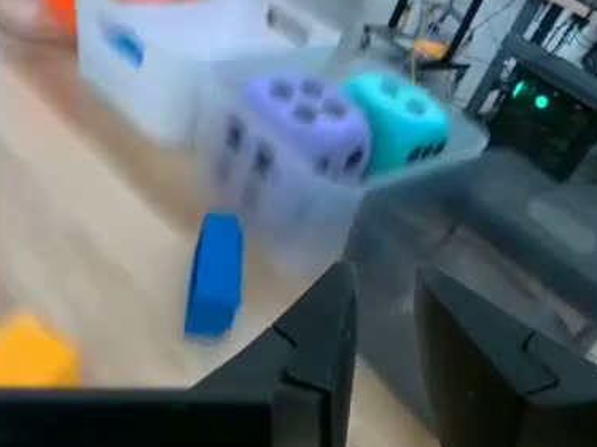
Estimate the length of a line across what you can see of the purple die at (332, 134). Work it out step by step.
True size ≈ 8.7 cm
Opposite edges: (272, 75), (365, 167)
Apparent size = √((365 - 272)² + (167 - 75)²) = 131 px
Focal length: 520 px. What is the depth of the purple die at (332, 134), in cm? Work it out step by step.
Distance = focal length · true size / apparent size = 520 · 8.7 / 131 = 34.5 cm
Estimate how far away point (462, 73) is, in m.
3.648
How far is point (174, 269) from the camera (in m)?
0.299
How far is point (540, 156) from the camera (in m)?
2.779
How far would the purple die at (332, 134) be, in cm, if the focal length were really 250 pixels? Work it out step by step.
Distance = focal length · true size / apparent size = 250 · 8.7 / 131 = 16.6 cm
